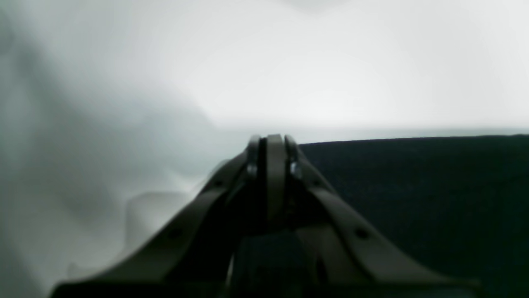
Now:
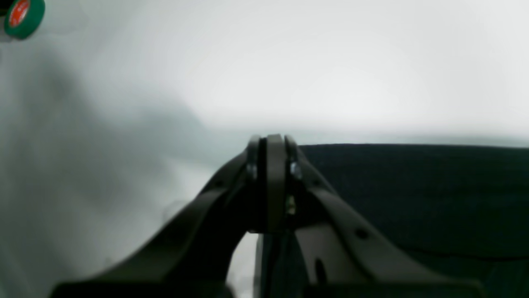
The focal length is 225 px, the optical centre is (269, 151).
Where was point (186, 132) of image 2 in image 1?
[132, 178]
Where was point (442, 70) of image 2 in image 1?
[412, 115]
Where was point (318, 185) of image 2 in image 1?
on the gripper
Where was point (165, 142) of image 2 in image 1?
[106, 190]
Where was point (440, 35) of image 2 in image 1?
[411, 78]
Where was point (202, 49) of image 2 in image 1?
[151, 81]
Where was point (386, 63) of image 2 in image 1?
[357, 105]
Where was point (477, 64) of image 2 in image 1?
[447, 109]
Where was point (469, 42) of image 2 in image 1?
[439, 85]
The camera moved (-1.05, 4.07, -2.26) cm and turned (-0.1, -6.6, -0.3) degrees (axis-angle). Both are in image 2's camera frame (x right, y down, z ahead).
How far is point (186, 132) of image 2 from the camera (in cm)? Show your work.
Same point in image 1: (132, 178)
Lens distortion: small
Without the rotation = (132, 178) rotated by (0.1, 6.6, 0.3) degrees = (165, 175)
Disparity in y = 175 - 132 = 43 px
Pixels from centre = 175 - 151 = 24 px
Depth = (focal length * move down - pixels from centre * move ahead) / disparity = (225 * 4.07 - 24 * (-2.26)) / 43 = (915.75 - (-54.24)) / 43 = 969.99 / 43 = 22.6 cm
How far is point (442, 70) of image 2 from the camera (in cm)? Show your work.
Same point in image 1: (412, 115)
Lens distortion: small
Without the rotation = (412, 115) rotated by (0.1, 6.6, 0.3) degrees = (452, 112)
Disparity in y = 112 - 70 = 42 px
Pixels from centre = 112 - 151 = -39 px
Depth = (focal length * move down - pixels from centre * move ahead) / disparity = (225 * 4.07 - (-39) * (-2.26)) / 42 = (915.75 - 88.14) / 42 = 827.61 / 42 = 19.7 cm
